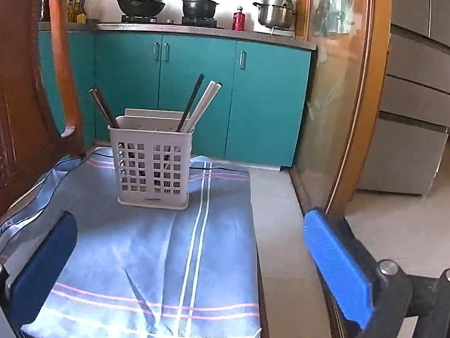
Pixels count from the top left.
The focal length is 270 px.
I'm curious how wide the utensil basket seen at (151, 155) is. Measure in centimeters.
~13.4 cm
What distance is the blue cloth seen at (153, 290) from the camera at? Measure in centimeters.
~30.4 cm
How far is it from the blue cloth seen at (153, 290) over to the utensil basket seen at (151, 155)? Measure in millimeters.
~224 mm
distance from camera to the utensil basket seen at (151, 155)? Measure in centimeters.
~45.4 cm
